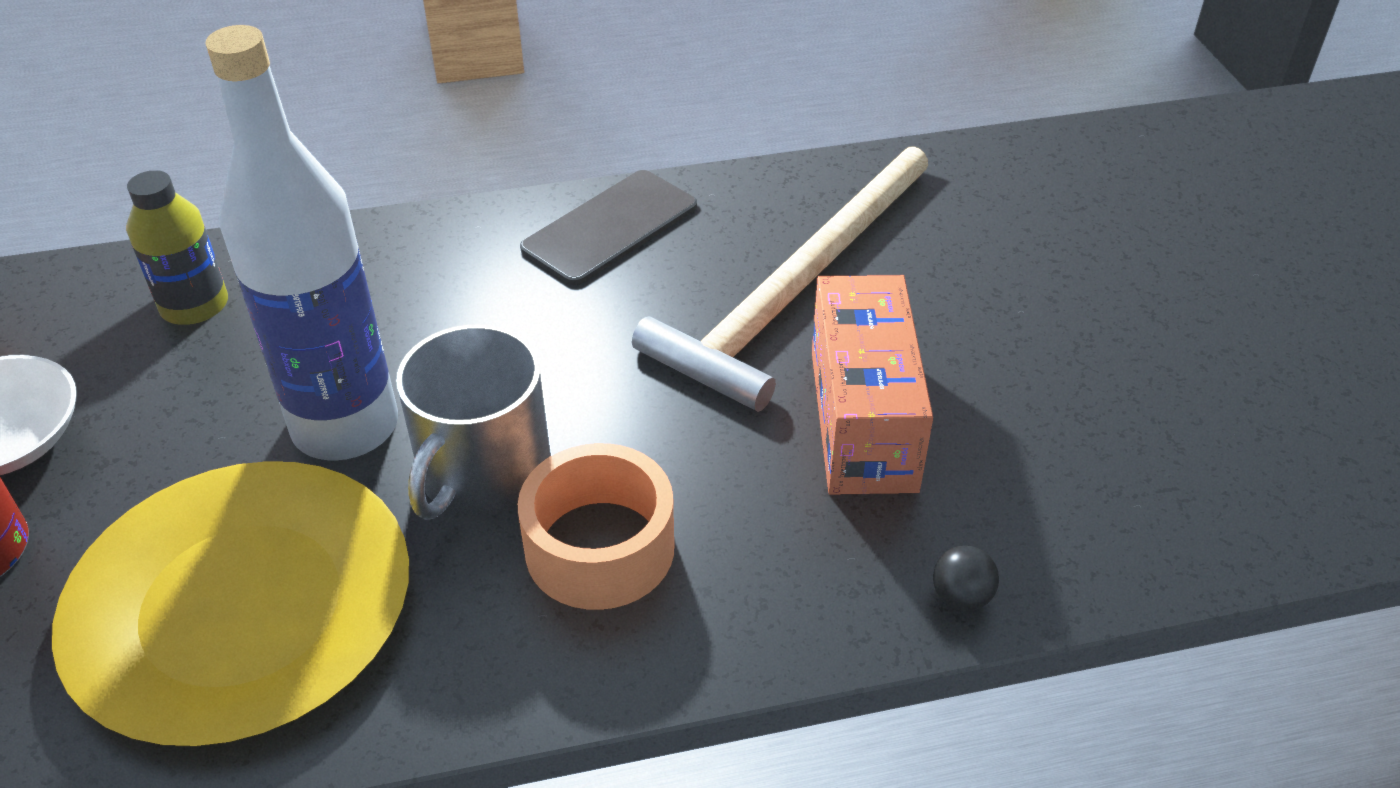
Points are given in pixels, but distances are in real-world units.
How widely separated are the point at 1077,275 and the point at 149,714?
733 mm

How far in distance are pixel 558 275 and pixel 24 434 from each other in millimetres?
398

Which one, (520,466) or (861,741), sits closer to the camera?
(520,466)

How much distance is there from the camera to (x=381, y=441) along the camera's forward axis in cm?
89.7

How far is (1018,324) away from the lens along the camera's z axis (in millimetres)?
984

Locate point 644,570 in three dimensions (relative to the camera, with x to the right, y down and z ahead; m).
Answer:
(-0.034, 0.108, 0.790)

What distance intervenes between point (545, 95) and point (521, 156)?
0.225 meters

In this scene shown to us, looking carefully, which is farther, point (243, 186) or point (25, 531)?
point (25, 531)

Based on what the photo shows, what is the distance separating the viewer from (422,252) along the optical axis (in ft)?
3.435

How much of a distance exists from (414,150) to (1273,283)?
1931mm

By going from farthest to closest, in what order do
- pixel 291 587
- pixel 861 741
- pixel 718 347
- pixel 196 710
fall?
pixel 861 741 → pixel 718 347 → pixel 291 587 → pixel 196 710

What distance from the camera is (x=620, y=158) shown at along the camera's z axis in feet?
8.462

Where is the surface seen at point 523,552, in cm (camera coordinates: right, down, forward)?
(-11.4, 10.2, 83.2)

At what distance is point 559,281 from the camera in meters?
1.021

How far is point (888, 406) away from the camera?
2.687 ft

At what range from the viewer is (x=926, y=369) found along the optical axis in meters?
0.950

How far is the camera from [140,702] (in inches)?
29.18

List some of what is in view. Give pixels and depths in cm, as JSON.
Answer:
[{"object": "mug", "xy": [475, 448], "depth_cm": 80.7}]
